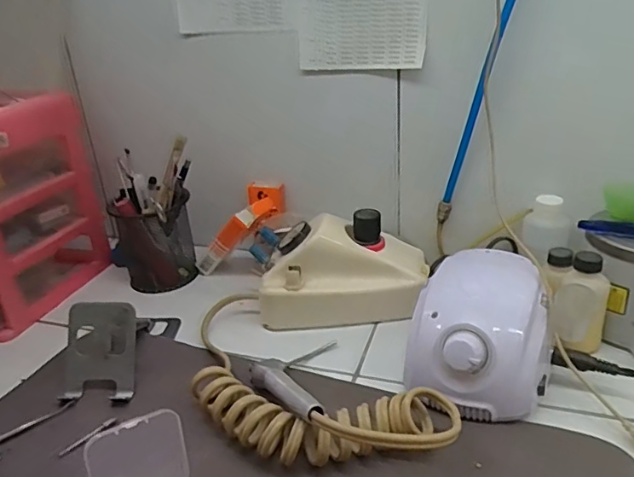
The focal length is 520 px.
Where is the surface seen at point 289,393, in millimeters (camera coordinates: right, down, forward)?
(-20, 112, 381)

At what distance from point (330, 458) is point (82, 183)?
0.41 m

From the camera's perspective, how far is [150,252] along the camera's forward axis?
0.58 meters

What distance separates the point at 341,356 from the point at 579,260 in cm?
21.9

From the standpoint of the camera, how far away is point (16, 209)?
0.52 meters

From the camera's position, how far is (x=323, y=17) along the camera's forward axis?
1.667ft

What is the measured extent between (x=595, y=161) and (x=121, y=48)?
64.0 centimetres

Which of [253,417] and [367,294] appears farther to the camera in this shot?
[367,294]

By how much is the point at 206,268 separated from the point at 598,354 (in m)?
0.41

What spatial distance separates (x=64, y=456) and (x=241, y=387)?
0.14m

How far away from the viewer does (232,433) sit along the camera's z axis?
380 millimetres

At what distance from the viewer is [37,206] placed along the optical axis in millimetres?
540

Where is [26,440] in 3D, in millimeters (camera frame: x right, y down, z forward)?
(-221, 154, 404)

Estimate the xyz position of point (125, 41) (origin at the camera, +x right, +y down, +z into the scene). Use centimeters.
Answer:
(-23.4, -24.0, 64.0)

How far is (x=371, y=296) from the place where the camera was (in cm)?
50.6

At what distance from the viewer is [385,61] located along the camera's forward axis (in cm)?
50.9

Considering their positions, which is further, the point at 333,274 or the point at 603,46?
the point at 603,46

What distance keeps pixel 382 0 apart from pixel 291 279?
27.5 cm

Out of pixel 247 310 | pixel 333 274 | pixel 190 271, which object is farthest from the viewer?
pixel 190 271

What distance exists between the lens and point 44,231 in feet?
1.84

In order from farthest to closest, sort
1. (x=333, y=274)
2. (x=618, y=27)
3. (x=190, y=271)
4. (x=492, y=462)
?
(x=618, y=27), (x=190, y=271), (x=333, y=274), (x=492, y=462)

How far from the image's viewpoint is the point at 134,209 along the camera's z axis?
1.821 feet

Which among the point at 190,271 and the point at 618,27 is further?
the point at 618,27
